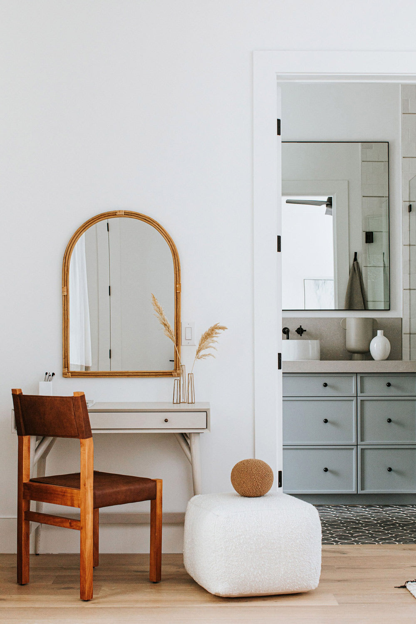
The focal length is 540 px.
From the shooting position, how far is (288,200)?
4137mm

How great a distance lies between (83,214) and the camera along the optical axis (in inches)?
106

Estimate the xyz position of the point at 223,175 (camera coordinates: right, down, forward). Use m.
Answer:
(0.08, -0.69, 2.71)

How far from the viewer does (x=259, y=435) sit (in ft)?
8.66

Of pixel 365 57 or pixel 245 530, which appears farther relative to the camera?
pixel 365 57

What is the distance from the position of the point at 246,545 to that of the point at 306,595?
1.10 ft

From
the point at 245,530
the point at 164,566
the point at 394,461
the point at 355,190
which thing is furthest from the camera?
the point at 355,190

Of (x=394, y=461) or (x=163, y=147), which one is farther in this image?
(x=394, y=461)

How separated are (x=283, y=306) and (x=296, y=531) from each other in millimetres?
2219

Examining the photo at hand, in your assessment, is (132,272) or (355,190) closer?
(132,272)

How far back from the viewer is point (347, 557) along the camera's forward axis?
8.18 feet

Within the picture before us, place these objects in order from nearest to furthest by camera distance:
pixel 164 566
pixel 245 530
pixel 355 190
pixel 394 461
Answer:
pixel 245 530 < pixel 164 566 < pixel 394 461 < pixel 355 190

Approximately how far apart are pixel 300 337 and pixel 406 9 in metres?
2.16

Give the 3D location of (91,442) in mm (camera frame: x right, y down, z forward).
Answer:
(-451, 506, 2084)

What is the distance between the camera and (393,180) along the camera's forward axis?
13.4 feet

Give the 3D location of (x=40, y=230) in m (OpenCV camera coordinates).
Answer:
(-0.84, -0.41, 2.70)

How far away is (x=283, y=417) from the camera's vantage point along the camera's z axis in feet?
11.4

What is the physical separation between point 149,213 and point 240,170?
503 mm

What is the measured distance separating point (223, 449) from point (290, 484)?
100 cm

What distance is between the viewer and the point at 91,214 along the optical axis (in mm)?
2705

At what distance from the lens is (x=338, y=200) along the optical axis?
4.11 m

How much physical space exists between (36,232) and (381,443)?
8.02 ft

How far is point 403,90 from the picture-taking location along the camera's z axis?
13.4 feet
